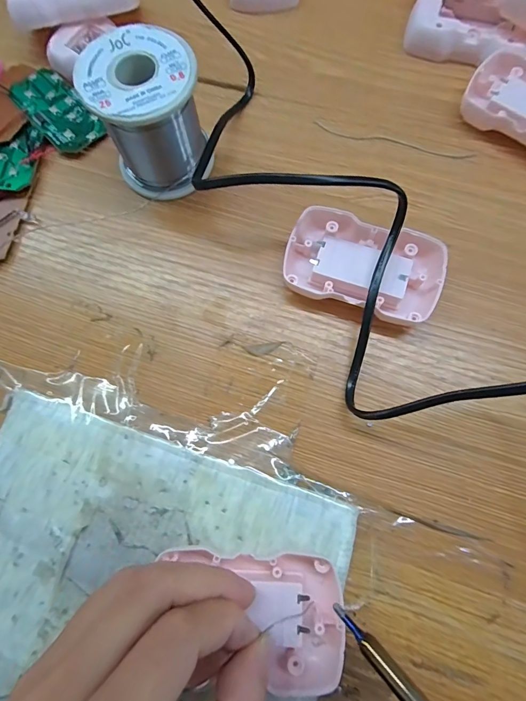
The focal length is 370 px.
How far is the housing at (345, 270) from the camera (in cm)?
21.9
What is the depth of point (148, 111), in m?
0.19
